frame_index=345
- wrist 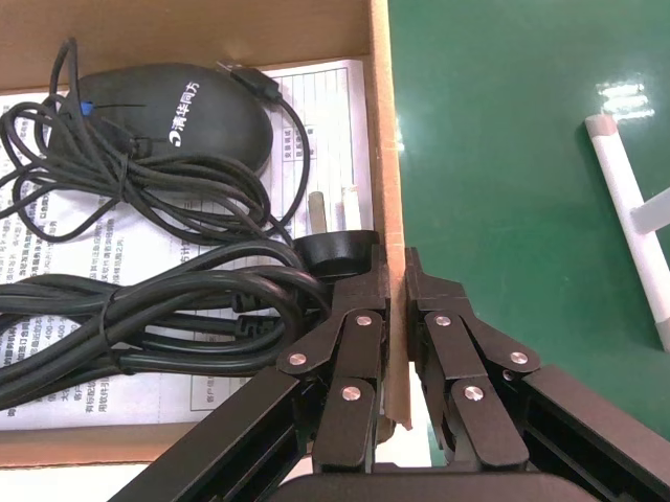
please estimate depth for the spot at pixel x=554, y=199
76.0 cm
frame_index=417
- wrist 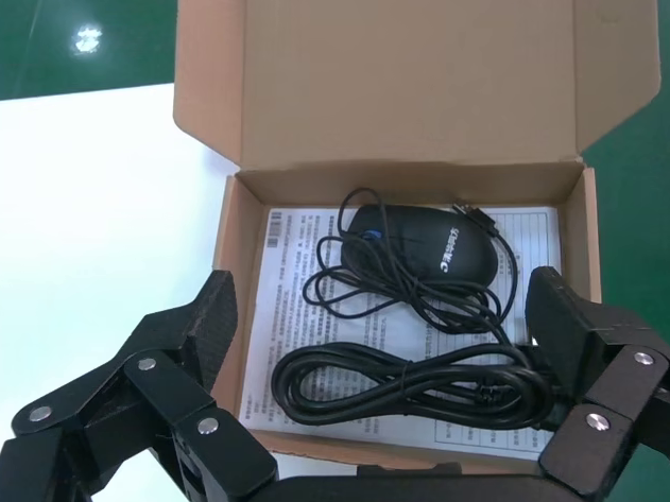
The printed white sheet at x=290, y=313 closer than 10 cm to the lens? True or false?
false
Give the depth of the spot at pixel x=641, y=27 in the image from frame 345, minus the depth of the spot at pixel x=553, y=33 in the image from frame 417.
56.2 cm
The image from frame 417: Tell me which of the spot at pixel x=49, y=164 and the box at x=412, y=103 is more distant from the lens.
the spot at pixel x=49, y=164
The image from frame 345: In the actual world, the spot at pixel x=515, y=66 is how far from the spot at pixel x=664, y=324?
51.8 cm
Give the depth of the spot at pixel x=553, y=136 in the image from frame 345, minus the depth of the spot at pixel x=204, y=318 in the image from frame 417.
66.5 cm
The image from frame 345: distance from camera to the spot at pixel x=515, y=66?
82.1 cm
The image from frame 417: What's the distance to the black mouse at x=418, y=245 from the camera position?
28.9 cm
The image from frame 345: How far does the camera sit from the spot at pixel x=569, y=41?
82.8 cm
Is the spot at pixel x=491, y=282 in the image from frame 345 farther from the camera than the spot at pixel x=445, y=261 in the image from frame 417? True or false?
true
